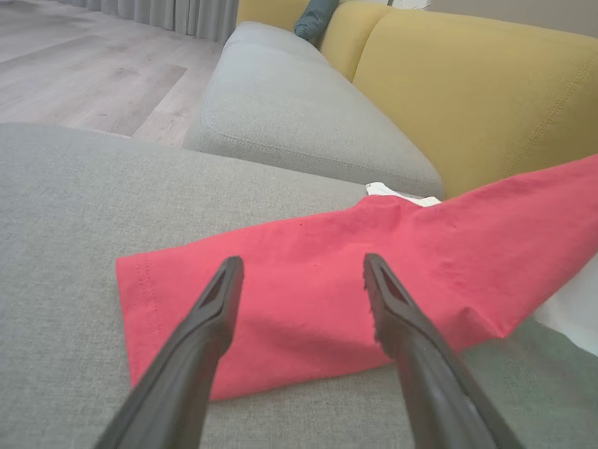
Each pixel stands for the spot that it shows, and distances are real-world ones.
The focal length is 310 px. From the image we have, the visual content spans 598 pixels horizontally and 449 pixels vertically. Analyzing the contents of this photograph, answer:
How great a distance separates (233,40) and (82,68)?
0.804m

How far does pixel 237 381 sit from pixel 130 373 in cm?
5.3

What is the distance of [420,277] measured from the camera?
24.0 cm

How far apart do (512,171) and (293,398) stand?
640mm

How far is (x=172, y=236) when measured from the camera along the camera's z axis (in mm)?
236

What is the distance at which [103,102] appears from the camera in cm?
129.7

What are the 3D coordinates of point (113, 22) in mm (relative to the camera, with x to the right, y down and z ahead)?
(-1636, -1782, 2687)

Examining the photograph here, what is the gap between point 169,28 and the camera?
306.3cm

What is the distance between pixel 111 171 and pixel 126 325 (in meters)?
0.187

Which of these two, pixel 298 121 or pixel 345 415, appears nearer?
pixel 345 415

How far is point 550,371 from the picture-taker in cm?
22.5

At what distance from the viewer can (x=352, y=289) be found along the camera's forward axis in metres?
0.209

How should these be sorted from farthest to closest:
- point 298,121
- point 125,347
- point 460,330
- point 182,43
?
1. point 182,43
2. point 298,121
3. point 460,330
4. point 125,347

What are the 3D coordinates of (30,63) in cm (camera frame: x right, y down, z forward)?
(-128.2, -76.9, 143.4)

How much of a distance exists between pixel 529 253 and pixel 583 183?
66mm

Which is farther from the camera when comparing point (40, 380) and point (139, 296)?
point (139, 296)

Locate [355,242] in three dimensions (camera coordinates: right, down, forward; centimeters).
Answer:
(5.1, 1.6, 27.2)

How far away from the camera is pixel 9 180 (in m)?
0.247

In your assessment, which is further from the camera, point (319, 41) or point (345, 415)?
point (319, 41)

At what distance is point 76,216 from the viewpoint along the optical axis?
0.228 metres

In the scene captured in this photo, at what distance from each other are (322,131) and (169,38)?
111.03 inches

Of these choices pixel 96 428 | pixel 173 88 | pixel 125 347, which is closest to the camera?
pixel 96 428

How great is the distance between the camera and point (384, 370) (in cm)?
18.9
